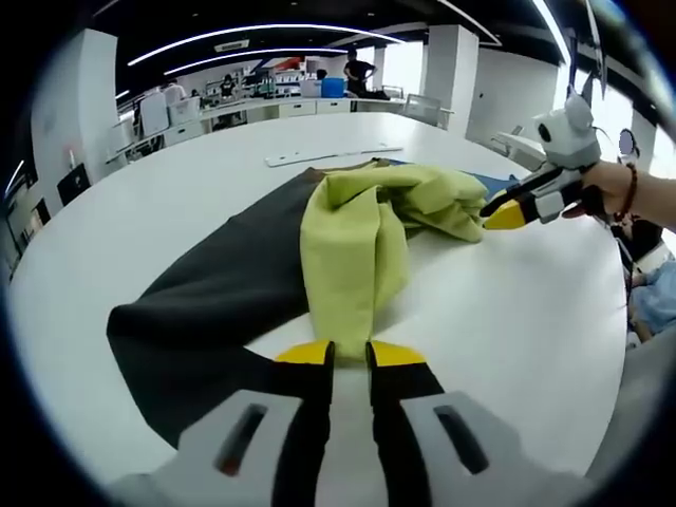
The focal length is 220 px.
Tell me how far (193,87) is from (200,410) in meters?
6.991

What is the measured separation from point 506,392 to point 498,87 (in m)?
5.437

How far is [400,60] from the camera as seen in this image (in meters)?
4.004

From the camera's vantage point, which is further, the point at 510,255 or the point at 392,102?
the point at 392,102

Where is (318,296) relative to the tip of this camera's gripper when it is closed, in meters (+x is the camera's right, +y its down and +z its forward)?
(-0.016, -0.021, 0.015)

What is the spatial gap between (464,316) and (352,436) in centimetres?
11.2

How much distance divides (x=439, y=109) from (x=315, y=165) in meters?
2.753

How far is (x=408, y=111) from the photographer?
243.4 centimetres

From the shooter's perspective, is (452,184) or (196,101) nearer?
(452,184)

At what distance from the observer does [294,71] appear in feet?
14.091

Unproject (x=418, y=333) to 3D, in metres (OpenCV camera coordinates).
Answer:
(0.047, 0.055, 0.135)

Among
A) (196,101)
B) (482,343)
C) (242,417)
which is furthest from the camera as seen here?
(196,101)

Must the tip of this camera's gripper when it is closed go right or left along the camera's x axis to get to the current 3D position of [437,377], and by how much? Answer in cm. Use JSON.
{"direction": "right", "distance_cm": 5.7}

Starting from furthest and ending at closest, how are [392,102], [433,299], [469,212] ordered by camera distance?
[392,102]
[469,212]
[433,299]

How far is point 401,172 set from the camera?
198 mm

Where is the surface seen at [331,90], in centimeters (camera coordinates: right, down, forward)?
(-19.0, -180.7, 206.7)

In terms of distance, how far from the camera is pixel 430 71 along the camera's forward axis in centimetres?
317.0

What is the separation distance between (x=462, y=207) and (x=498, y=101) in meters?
5.193

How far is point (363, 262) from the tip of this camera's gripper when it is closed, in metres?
0.046

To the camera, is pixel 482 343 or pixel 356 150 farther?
pixel 356 150

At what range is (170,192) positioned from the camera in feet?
0.942

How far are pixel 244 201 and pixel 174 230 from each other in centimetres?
9.9

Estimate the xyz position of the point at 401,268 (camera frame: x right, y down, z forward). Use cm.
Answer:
(3.5, 1.3, 14.1)

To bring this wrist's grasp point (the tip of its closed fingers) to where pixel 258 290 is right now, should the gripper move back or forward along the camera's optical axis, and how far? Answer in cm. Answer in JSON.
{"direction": "forward", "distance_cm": 2.2}

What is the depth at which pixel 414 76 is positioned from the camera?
3.948 m

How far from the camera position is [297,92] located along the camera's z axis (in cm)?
438.7

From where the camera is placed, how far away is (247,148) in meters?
0.446
